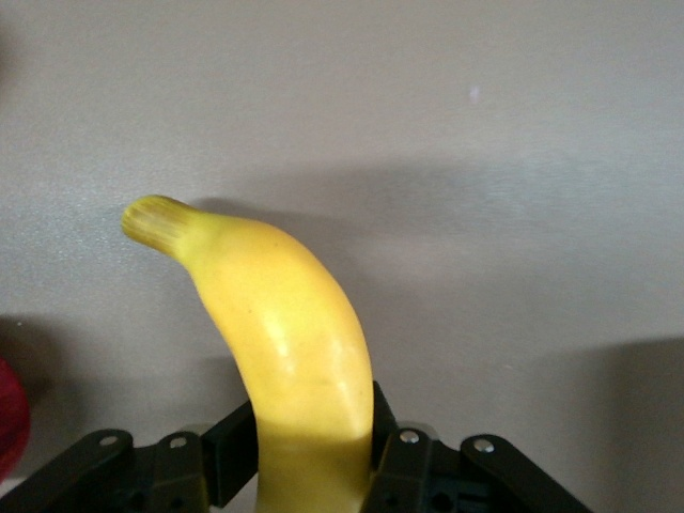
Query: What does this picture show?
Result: A yellow banana, possibly a plastic one, stands out against a plain grey surface, with black gripper parts at the bottom of the view.
Query: What's the depth to the point at [273, 172] in centimetres?
Result: 16.9 centimetres
Query: What margin of depth does the point at [338, 258] have over the banana near [279, 332] in centimetres?
Result: 6.5 centimetres
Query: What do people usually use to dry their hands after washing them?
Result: A towel
Query: How long would a straight line from the banana near [279, 332] to the point at [273, 172] be in centimetres?
Result: 8.1 centimetres
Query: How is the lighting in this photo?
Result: The light is soft and a bit dim, with blurry shadows and a few shiny highlights.
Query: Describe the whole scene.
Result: A shiny yellow banana rises from the bottom edge of the picture between the black jaws of a gripper. Behind it is a plain grey surface with soft shadows. Part of a rounded red object shows at the left edge.
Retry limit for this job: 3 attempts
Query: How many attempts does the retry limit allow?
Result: 3 attempts
